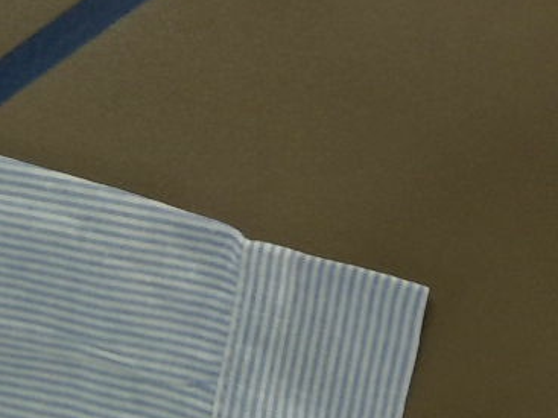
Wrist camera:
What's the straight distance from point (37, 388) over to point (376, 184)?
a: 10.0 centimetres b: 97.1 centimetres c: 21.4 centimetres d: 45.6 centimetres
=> a: 10.0 centimetres
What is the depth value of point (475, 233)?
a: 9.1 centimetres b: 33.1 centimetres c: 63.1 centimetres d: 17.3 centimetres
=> d: 17.3 centimetres
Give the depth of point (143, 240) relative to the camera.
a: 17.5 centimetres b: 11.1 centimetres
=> a: 17.5 centimetres
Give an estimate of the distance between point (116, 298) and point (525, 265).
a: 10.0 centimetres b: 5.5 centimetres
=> a: 10.0 centimetres
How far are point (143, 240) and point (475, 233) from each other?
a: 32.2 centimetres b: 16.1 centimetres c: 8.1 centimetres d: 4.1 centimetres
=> c: 8.1 centimetres
